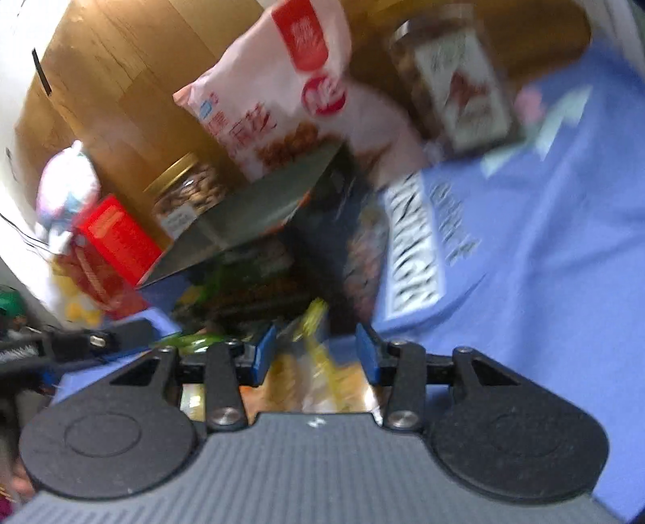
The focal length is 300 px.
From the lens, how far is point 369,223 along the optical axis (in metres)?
0.207

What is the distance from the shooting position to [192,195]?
34.9cm

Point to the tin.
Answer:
(258, 210)

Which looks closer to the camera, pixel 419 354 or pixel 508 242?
pixel 419 354

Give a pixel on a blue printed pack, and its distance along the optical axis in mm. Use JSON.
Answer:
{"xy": [419, 241], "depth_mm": 187}

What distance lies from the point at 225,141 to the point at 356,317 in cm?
26.4

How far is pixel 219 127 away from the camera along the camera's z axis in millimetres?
309

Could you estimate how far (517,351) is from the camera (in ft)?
0.300

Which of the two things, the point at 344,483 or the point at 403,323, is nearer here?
the point at 344,483

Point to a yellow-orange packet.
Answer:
(318, 375)

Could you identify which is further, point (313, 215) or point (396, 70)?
point (396, 70)

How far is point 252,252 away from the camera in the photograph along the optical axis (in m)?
0.154

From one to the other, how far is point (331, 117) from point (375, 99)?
0.046m

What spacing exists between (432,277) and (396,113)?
178mm

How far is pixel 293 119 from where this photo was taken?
0.264 m

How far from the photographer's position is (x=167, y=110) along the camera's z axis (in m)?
0.356

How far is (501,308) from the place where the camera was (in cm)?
10.3

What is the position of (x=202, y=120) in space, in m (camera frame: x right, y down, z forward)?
(-0.134, -0.166, 0.315)

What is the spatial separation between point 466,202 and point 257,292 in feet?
0.483

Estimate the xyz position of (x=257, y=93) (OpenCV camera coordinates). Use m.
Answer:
(-0.057, -0.164, 0.261)
